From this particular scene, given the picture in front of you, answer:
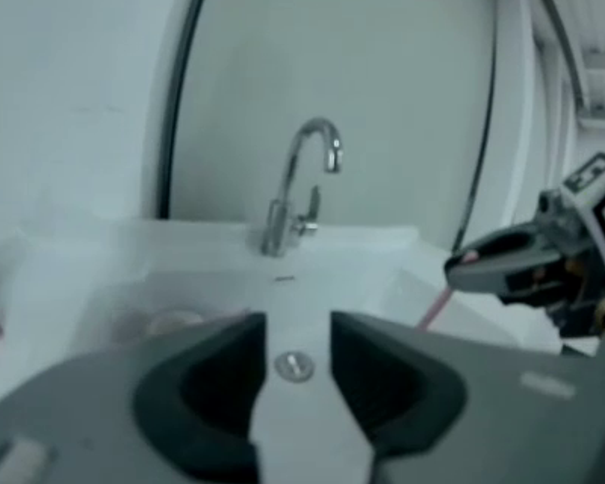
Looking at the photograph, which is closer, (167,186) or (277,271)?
(277,271)

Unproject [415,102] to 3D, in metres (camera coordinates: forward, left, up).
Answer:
(0.656, -0.403, 0.475)

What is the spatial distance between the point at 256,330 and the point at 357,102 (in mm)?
665

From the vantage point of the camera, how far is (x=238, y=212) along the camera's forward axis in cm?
54.4

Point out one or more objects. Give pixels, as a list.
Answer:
- cup [168,325]

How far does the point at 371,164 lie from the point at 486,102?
2.979 ft

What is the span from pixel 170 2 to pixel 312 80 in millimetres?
373

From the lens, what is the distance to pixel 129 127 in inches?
11.46

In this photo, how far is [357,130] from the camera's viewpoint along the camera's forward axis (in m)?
0.601

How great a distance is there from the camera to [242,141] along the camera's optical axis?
482 mm

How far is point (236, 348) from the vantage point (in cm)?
8.2

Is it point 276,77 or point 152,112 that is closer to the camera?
point 152,112

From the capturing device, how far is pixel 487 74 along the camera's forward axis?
809 mm

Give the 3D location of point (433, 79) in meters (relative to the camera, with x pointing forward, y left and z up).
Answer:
(0.658, -0.509, 0.594)

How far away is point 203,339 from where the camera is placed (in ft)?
0.249

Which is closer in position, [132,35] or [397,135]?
[132,35]

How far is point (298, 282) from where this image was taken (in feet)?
1.401

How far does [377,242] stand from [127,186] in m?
0.594
